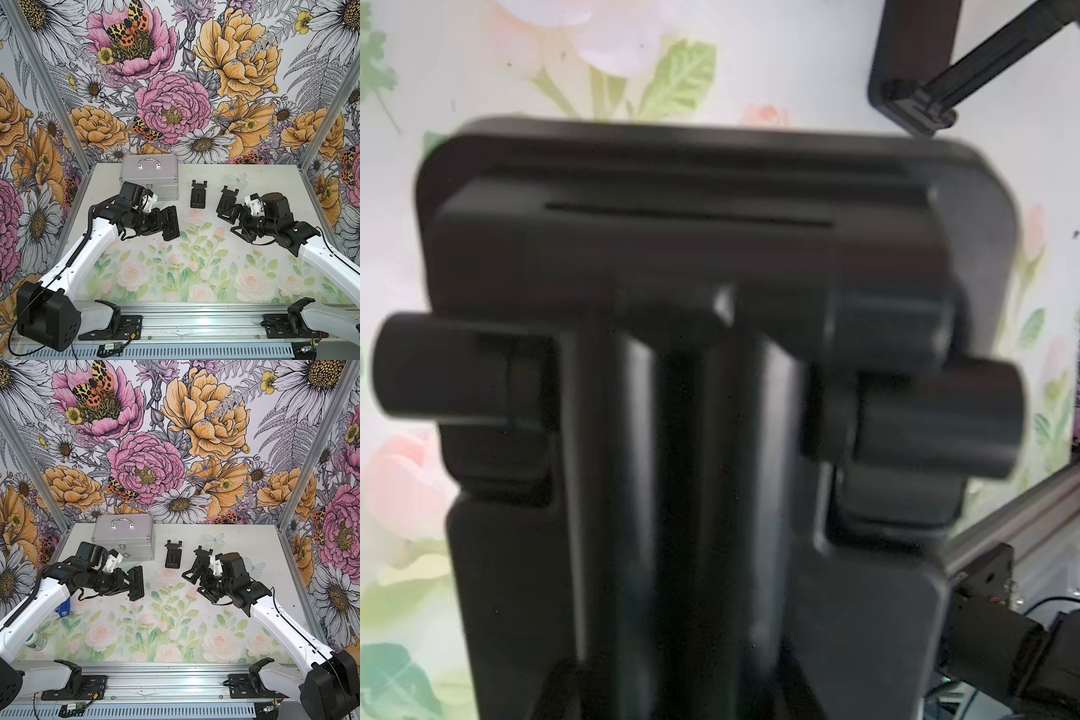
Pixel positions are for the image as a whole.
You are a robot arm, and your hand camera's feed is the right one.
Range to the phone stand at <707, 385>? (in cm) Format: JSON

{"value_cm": 7.0}

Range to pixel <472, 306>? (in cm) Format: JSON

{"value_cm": 6.8}

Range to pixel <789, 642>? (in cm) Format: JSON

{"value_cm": 9.2}

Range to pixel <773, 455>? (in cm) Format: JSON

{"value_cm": 7.3}

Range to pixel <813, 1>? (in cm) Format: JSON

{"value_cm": 36.3}

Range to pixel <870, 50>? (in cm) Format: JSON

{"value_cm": 40.2}

